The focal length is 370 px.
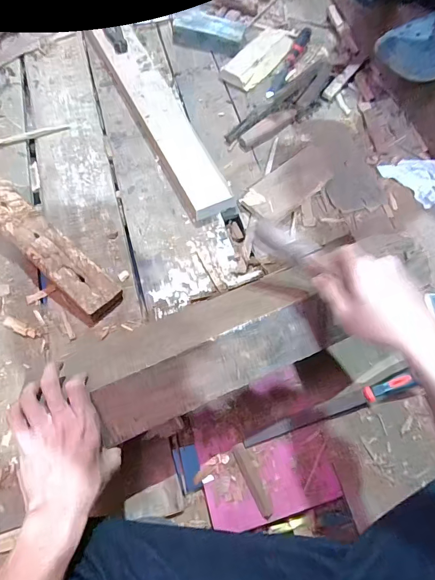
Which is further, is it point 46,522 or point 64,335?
point 64,335

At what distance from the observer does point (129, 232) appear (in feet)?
2.261

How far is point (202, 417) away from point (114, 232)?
1.195 feet

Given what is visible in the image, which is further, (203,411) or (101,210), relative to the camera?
(101,210)

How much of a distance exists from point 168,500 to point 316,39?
43.33 inches

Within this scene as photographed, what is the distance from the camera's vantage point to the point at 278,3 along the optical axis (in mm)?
1018

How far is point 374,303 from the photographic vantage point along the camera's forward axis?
1.061ft

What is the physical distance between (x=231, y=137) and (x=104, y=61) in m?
0.361

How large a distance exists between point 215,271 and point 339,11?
2.849ft

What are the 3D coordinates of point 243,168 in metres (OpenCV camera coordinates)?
(0.054, -0.248, 0.757)

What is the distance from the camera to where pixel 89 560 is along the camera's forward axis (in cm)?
35.8

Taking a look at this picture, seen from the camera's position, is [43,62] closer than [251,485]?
No

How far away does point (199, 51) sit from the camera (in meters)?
0.909

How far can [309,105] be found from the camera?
83.8cm

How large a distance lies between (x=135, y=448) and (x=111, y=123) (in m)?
0.648

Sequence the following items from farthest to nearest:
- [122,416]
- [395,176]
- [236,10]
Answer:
[236,10]
[395,176]
[122,416]

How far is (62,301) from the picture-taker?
62.5 centimetres

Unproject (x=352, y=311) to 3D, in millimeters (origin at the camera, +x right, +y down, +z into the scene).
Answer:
(124, 20, 341)

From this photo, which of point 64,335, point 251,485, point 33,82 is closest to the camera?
point 251,485

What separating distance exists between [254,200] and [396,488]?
517 millimetres

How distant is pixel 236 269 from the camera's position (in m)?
0.662

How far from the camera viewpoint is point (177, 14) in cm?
93.7

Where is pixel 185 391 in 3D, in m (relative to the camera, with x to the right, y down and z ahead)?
(-0.037, 0.119, 0.437)
